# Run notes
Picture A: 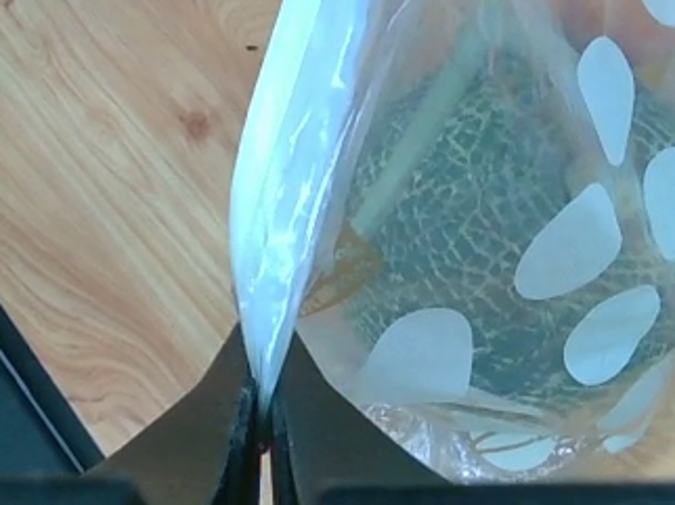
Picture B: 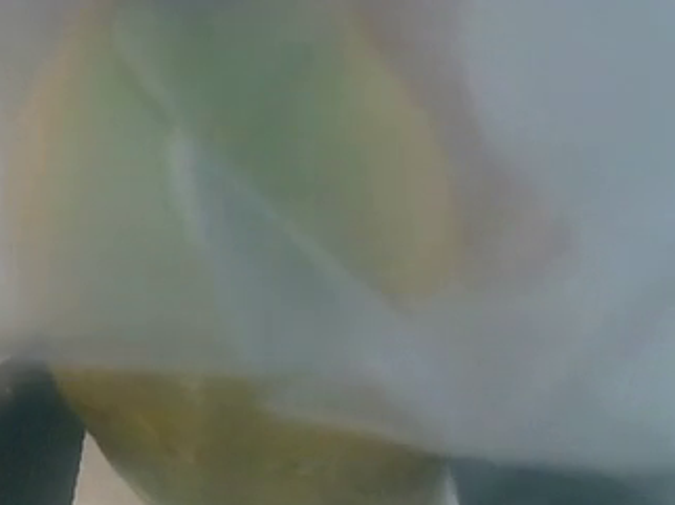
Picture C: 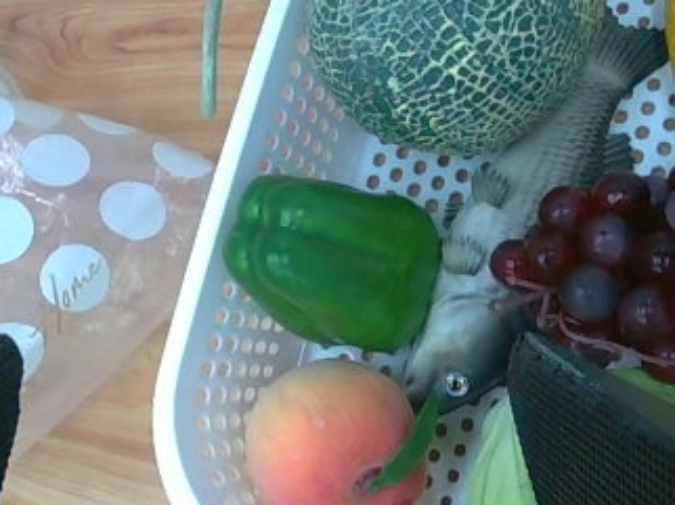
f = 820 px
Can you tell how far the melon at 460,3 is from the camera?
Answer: about 29.1 centimeters
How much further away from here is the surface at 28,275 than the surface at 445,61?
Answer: about 4.9 centimeters
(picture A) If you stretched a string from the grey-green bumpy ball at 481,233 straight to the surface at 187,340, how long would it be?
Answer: about 17.4 centimeters
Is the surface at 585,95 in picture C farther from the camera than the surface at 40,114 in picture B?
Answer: yes
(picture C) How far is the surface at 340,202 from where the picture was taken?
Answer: about 32.0 centimeters
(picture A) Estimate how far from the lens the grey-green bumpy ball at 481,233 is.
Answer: about 18.2 centimeters
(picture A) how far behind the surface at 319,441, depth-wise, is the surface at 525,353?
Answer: about 11.7 centimeters
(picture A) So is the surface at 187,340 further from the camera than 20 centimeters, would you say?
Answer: yes
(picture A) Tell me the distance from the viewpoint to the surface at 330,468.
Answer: about 8.4 centimeters
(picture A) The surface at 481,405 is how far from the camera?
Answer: about 21.0 centimeters
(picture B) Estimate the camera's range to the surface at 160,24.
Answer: about 14.3 centimeters
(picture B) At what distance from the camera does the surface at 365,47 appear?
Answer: about 14.8 centimeters
